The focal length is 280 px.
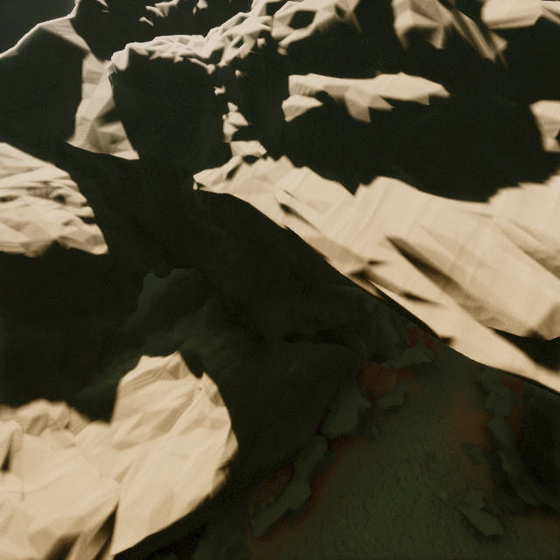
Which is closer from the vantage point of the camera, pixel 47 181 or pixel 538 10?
pixel 538 10

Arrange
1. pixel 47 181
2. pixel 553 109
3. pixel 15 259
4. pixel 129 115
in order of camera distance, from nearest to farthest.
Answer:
pixel 553 109 < pixel 15 259 < pixel 47 181 < pixel 129 115

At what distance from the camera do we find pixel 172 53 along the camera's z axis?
13.8 metres

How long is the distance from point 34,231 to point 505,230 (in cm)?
1750

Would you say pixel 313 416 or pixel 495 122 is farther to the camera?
pixel 313 416

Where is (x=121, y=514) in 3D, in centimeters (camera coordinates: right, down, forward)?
(-557, 823, 981)

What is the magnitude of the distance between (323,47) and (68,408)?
673 inches

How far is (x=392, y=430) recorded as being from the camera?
18703 mm

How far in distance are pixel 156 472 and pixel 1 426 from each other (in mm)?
5579

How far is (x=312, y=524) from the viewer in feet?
44.7

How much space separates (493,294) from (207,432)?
37.3 ft

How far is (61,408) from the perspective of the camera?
36.3ft

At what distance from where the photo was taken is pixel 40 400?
35.7 ft

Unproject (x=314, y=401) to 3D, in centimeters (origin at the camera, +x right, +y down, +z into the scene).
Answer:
(184, 647, 1495)

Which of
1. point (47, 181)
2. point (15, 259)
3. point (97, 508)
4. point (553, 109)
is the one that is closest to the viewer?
point (553, 109)

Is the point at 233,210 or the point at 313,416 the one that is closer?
the point at 233,210

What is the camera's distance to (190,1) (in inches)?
677

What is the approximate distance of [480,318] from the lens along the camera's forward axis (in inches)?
257

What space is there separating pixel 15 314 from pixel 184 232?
8642mm

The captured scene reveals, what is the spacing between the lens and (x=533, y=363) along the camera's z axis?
5.89 m

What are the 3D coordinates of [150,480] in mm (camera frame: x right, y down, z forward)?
(-4840, 7480, 10430)

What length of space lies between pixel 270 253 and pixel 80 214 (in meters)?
9.72

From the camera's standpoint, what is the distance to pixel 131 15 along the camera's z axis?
17.9 meters
